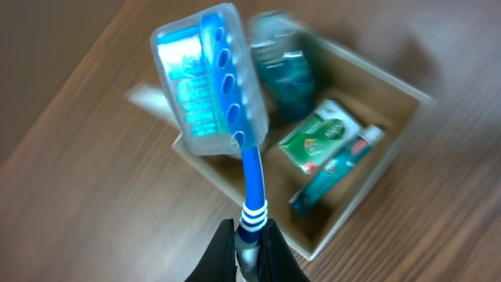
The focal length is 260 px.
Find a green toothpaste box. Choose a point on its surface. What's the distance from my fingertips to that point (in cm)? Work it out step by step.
Where the fingertips would meet: at (248, 231), depth ≈ 9.5 cm
Green toothpaste box: at (329, 128), depth ≈ 31.5 cm
Ahead = object depth − fingertip depth = 31.5 − 9.5 = 22.0 cm
Right of the fingertips ≈ 9.8 cm
Down from the fingertips ≈ -5.1 cm
Distance = √(ahead² + right² + down²) = √(22.0² + 9.8² + (-5.1)²) = 24.6 cm
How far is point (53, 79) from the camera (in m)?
0.47
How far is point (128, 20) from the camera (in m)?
0.46
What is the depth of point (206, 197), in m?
0.37
